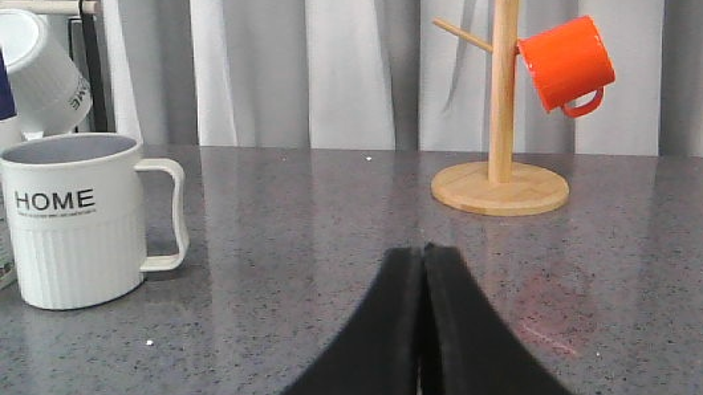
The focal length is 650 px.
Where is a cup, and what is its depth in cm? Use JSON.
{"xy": [72, 186], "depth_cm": 39.4}
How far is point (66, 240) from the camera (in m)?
0.400
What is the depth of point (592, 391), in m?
0.340
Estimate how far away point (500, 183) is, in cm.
62.4
